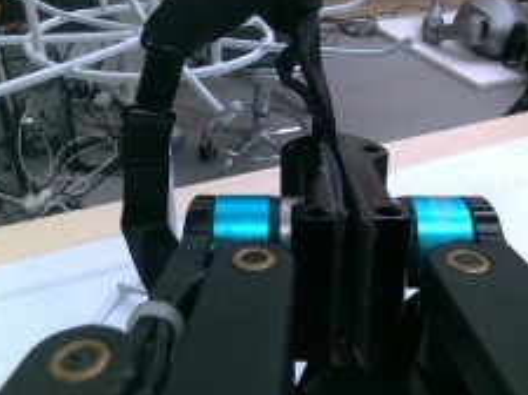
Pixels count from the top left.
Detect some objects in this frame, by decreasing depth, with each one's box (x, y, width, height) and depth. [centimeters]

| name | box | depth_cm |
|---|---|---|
| white foam board | [378, 14, 150, 78] | 250.1 |
| office chair | [199, 54, 111, 118] | 177.1 |

